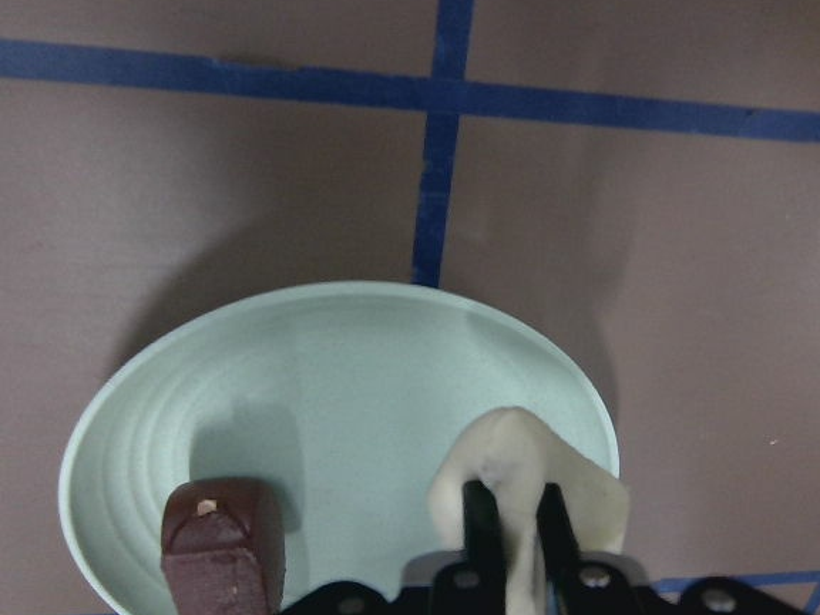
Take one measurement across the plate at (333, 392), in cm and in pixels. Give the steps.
Physical span ≈ 18.0 cm
Edges: (60, 481), (604, 405)
Span in the image = √((604 - 60)² + (481 - 405)²) = 549 px
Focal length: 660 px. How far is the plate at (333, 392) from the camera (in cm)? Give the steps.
Distance = focal length · physical span / span in the image = 660 · 18.0 / 549 = 21.6 cm
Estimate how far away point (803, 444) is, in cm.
29.7
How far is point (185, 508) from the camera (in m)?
0.217
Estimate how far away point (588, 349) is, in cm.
25.0
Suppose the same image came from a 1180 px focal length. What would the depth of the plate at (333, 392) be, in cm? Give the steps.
Distance = focal length · physical span / span in the image = 1180 · 18.0 / 549 = 38.7 cm
